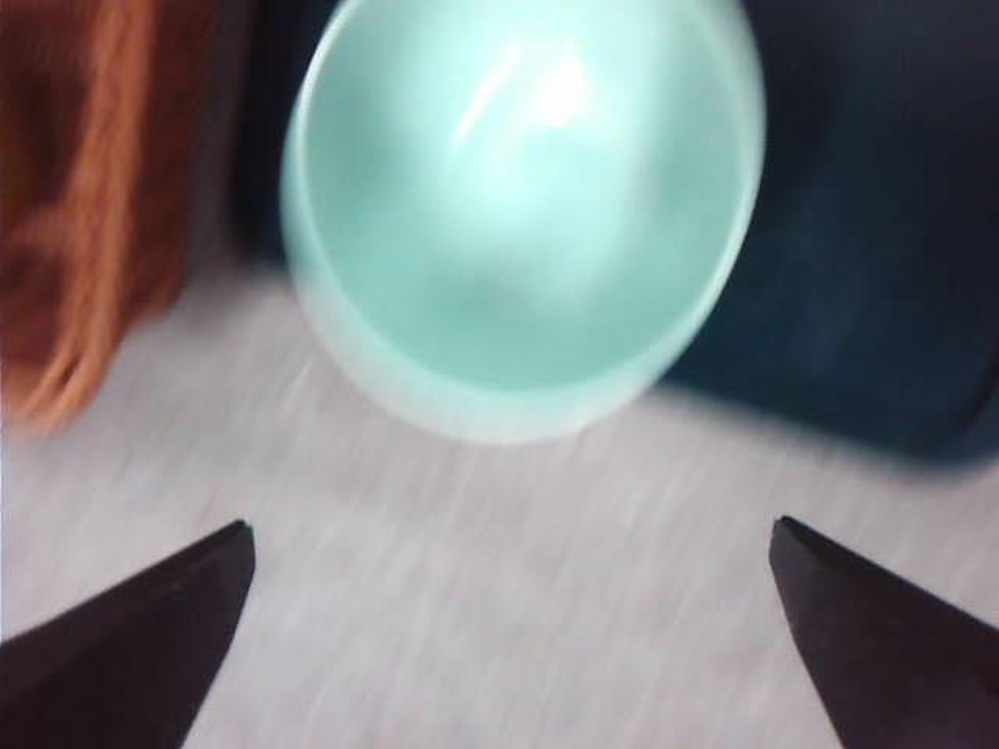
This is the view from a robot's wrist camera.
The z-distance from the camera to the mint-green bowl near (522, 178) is 22.5 centimeters.
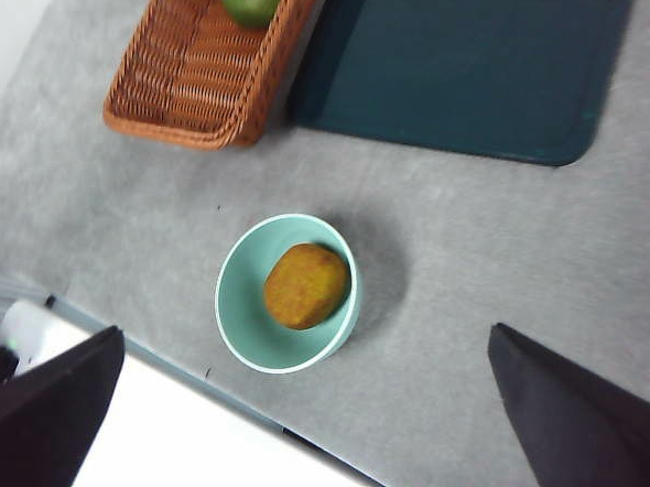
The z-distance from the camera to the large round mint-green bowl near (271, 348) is 38.5 centimeters.
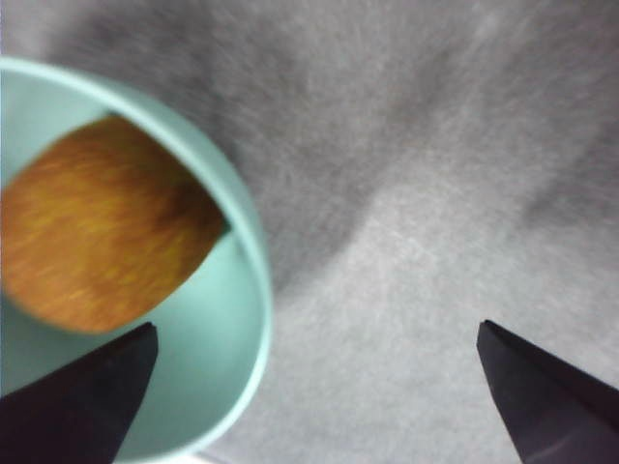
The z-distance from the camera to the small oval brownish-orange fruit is 11.3 centimeters.
